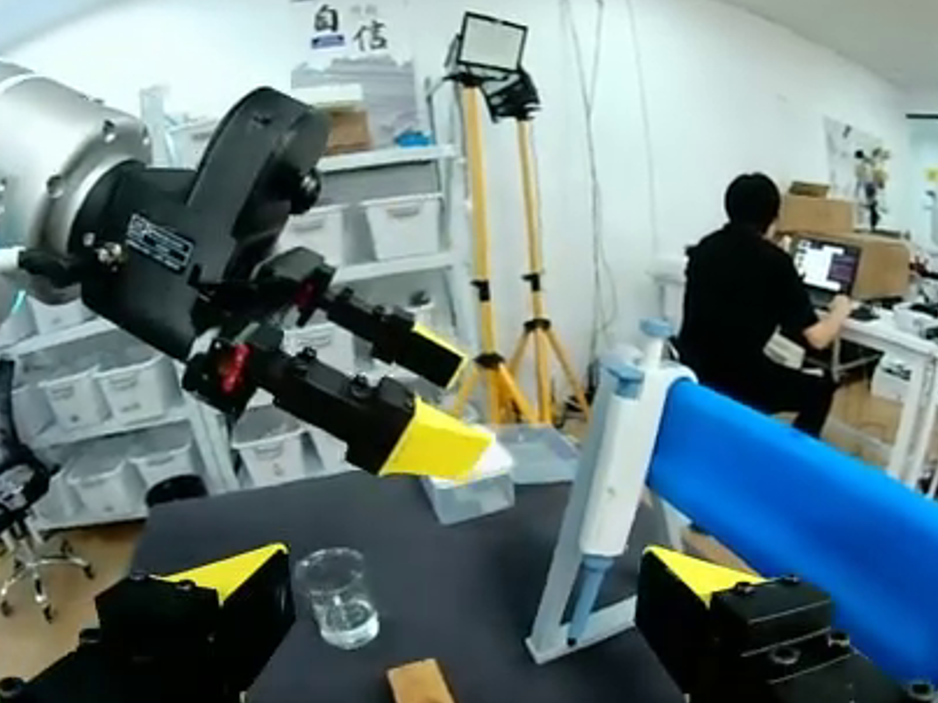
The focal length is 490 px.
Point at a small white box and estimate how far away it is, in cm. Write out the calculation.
Position in the image: (403, 222)
Edges: (370, 231), (437, 223)
Size in the image = √((437 - 370)² + (231 - 223)²) = 67 px
Physical size ≈ 25.3 cm
Distance = focal length × physical size / size in the image = 490 × 25.3 / 67 = 185.0 cm
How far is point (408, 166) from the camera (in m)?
2.108
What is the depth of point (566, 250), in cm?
249.9
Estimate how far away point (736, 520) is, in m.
0.211
